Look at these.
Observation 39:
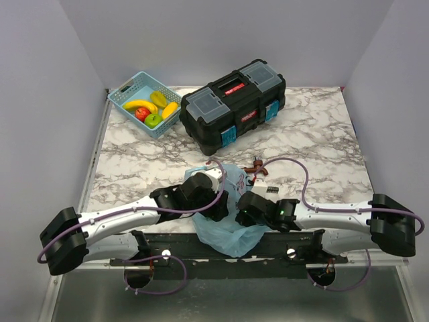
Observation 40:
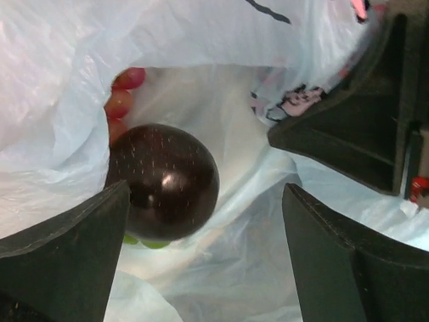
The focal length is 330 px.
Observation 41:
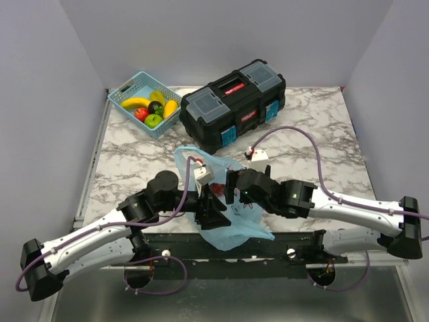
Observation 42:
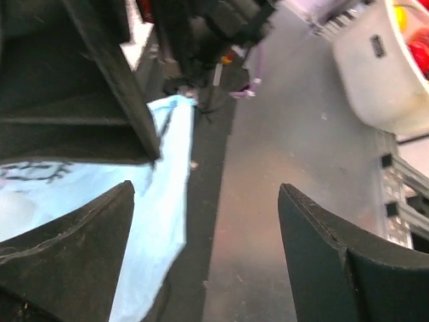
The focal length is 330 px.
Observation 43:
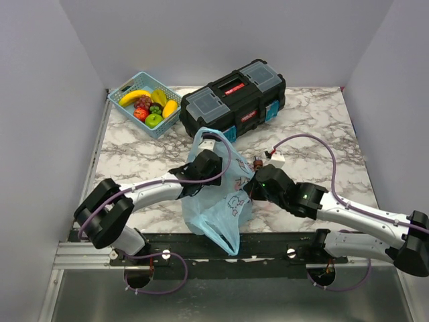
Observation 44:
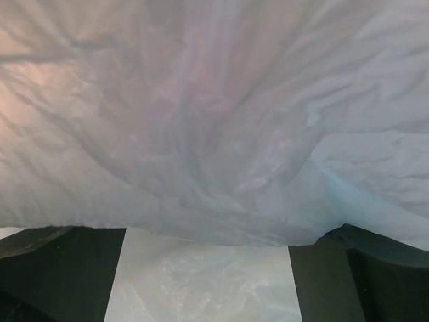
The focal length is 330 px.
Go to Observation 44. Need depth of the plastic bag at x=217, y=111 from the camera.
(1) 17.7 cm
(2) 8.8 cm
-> 2
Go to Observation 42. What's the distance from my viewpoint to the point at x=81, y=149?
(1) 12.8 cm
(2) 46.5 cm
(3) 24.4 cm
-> 1
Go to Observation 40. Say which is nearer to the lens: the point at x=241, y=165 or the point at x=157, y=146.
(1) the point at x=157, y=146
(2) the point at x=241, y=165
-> 1
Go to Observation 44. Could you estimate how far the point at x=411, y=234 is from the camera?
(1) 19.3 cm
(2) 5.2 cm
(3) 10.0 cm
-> 3
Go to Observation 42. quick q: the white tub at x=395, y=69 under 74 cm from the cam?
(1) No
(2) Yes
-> 2
